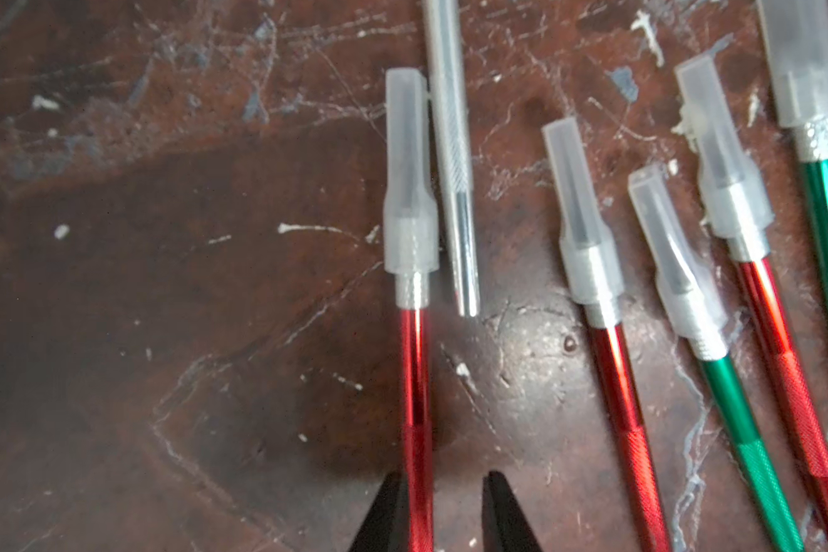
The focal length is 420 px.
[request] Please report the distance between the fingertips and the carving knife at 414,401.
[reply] 2 cm
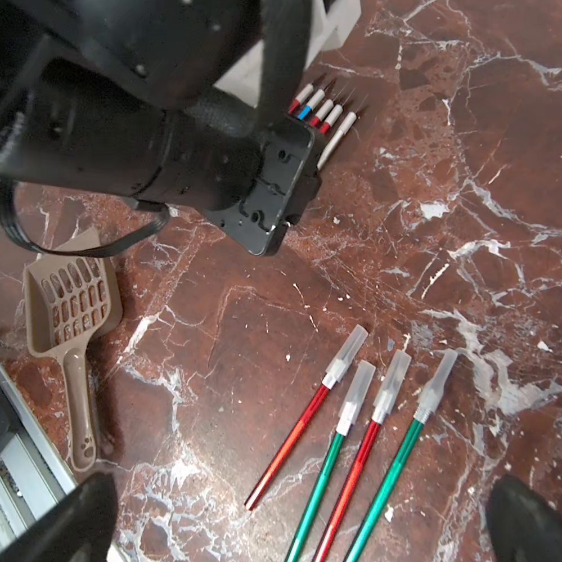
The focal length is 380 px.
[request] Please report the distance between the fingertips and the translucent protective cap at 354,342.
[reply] 19 cm
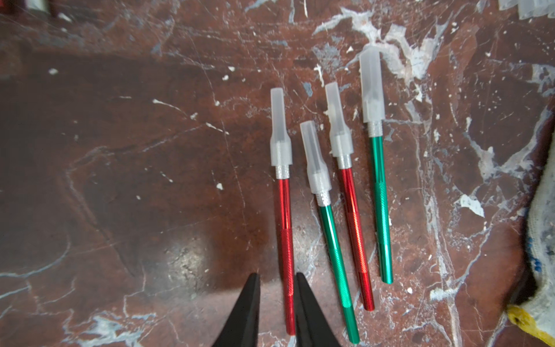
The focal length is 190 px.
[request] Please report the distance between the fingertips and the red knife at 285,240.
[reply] 3 cm
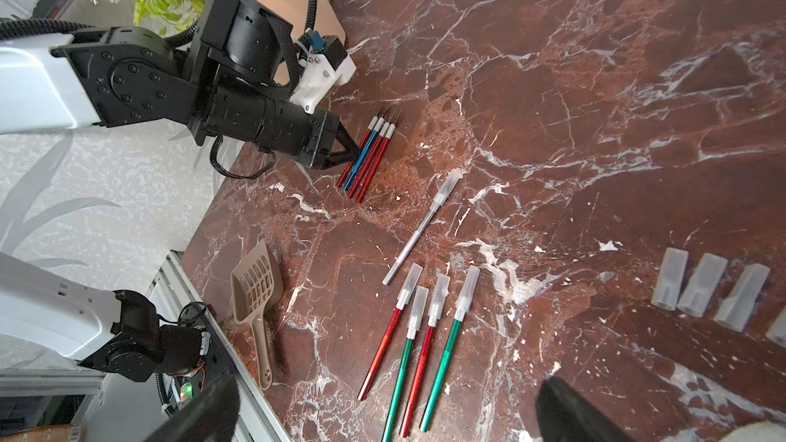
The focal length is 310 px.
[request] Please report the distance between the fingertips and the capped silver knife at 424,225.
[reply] 26 cm
